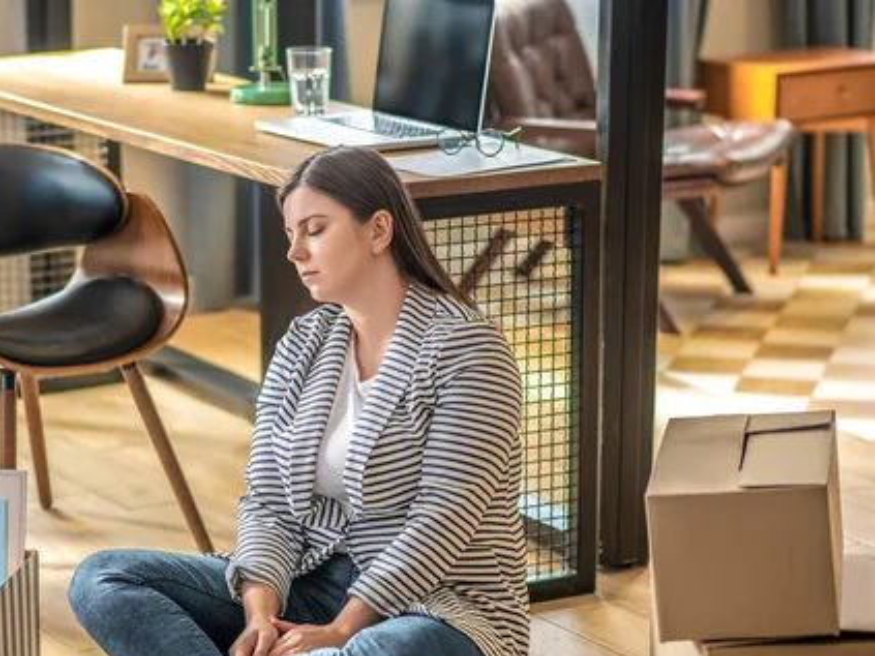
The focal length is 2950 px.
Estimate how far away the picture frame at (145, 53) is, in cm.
599.8
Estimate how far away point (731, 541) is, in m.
3.370
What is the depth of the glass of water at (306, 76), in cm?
528.0
